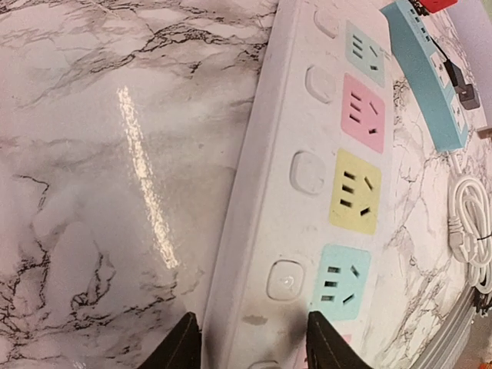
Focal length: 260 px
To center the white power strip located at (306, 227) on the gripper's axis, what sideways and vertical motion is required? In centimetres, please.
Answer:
right 2.0 cm, then up 3.4 cm
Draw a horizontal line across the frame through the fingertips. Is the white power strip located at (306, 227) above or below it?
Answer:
above
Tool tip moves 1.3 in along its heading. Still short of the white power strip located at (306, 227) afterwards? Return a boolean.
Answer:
false
